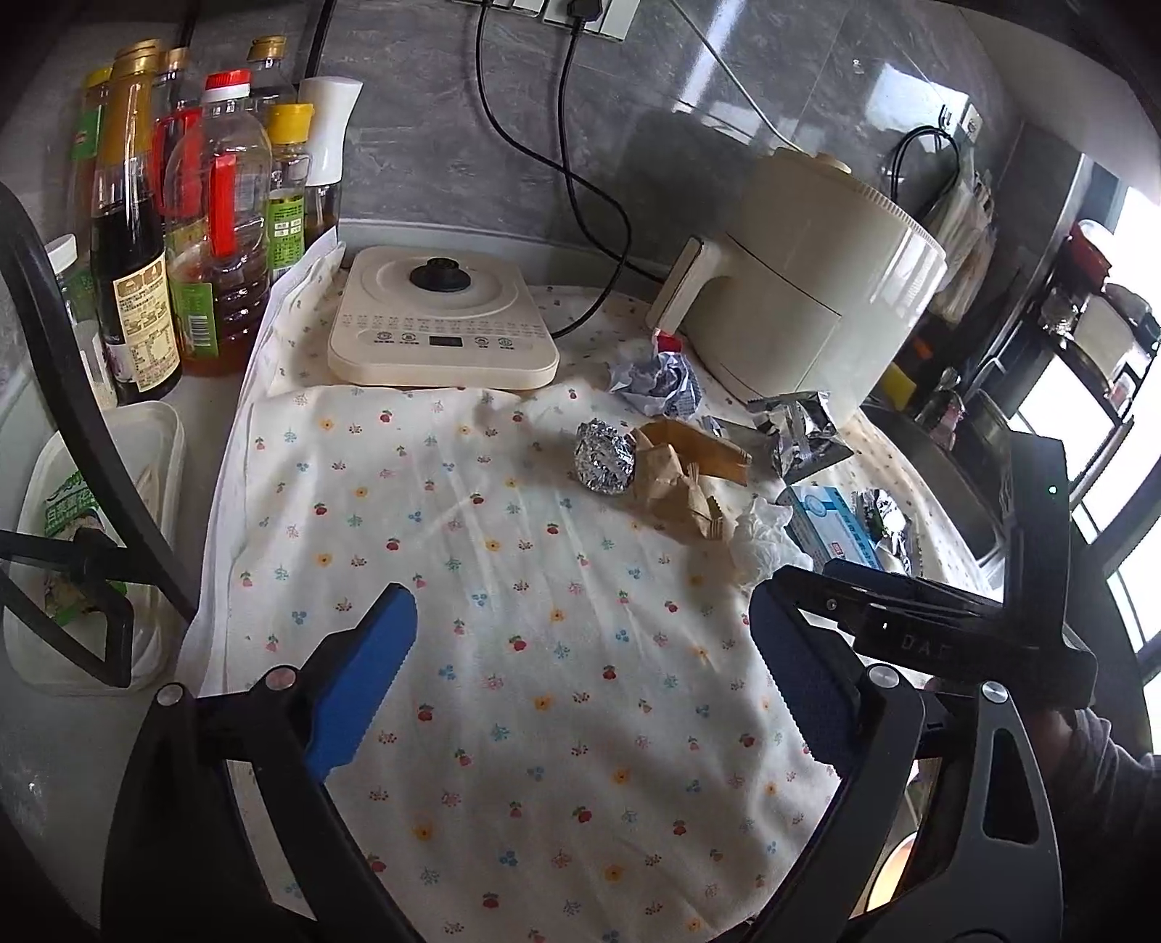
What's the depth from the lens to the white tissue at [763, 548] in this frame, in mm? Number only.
241
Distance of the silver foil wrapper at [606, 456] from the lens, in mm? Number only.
260
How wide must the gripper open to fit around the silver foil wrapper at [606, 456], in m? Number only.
0.037
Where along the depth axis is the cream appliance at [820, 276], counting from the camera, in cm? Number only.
31.4
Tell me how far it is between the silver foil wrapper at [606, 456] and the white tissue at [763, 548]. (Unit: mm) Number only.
107
